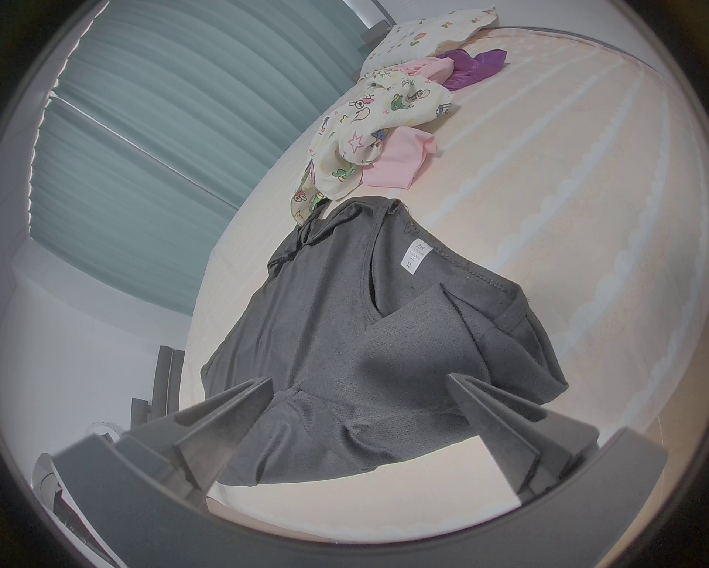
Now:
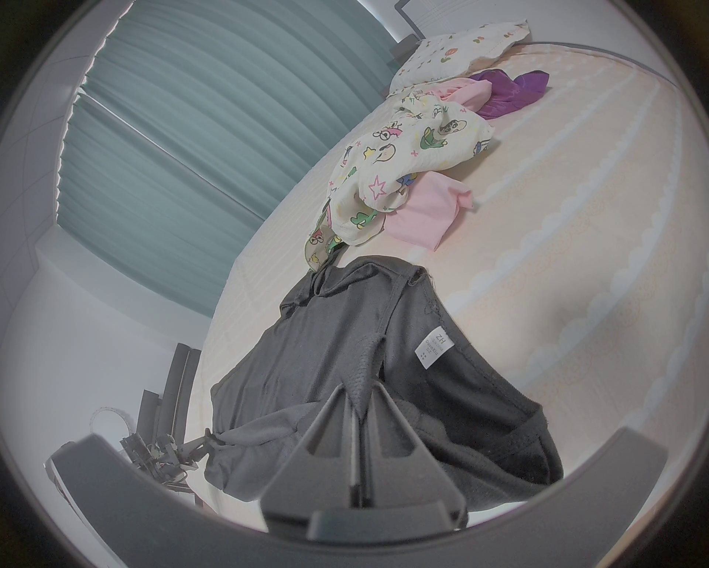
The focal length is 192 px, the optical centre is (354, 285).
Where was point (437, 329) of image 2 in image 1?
[416, 240]
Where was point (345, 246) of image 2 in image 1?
[327, 202]
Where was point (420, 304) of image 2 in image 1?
[399, 227]
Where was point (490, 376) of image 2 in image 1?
[468, 265]
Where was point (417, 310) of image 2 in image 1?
[397, 233]
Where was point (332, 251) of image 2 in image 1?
[316, 207]
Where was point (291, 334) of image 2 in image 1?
[281, 286]
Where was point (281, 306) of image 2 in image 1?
[269, 265]
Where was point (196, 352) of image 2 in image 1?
[180, 353]
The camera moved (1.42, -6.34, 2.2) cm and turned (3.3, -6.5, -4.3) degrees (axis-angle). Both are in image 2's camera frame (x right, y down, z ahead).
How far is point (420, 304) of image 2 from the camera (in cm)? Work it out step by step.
Same point in image 1: (399, 227)
Lens distortion: small
Corrected for the turn = (399, 227) rotated by (-3.3, 6.5, 4.3) degrees = (426, 241)
Disparity in y = 241 - 304 = -63 px
Pixels from centre = 241 - 285 = -44 px
Depth = (focal length · move down - pixels from centre · move ahead) / disparity = (192 · (-6.34) - (-44) · 2.2) / (-63) = (-1217.28 - (-96.8)) / (-63) = -1120.48 / (-63) = 17.8 cm
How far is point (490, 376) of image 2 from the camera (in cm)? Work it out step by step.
Same point in image 1: (468, 265)
Lens distortion: too large to triangulate
Estimated depth ≈ 10.8 cm
